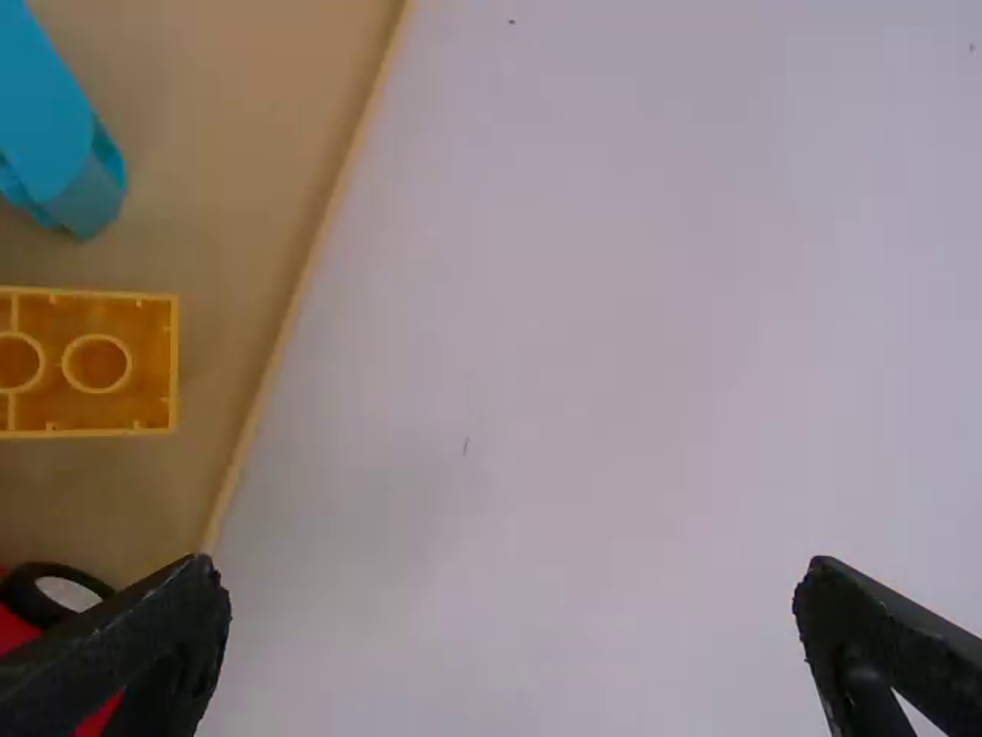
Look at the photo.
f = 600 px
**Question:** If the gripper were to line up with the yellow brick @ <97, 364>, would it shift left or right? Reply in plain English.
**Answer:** My answer: left.

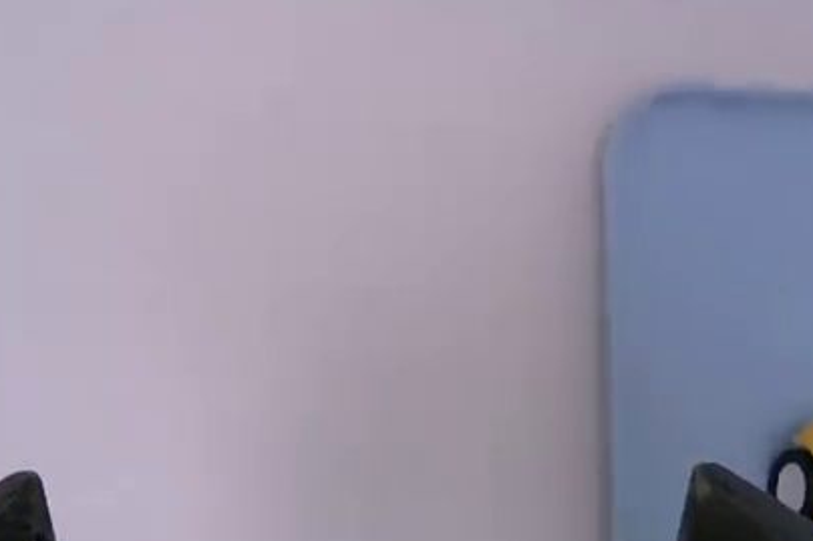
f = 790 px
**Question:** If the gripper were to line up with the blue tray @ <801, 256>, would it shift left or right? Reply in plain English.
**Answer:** My answer: right.

